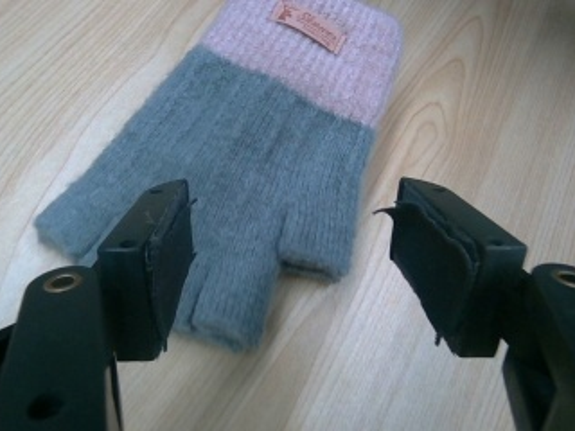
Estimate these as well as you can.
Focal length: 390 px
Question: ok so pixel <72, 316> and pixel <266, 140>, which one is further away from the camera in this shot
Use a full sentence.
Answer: As for pixel <72, 316> and pixel <266, 140>, the farther away is pixel <266, 140>.

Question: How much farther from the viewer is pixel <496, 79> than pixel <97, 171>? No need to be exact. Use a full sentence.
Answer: How much farther pixel <496, 79> is than pixel <97, 171> from the camera: 65mm.

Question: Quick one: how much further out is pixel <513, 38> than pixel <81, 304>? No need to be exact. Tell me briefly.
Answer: Measured from the camera, pixel <513, 38> sits behind pixel <81, 304> by 174mm.

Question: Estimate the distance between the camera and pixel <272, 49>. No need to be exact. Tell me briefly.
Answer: From the lens, pixel <272, 49> is about 158mm away.

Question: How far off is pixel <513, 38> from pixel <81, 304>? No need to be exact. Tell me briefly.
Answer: Pixel <81, 304> and pixel <513, 38> sit about 271mm from each other.

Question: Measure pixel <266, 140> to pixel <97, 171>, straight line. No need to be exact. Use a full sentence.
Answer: In the real scene, pixel <266, 140> and pixel <97, 171> are separated by 71mm, point to point.

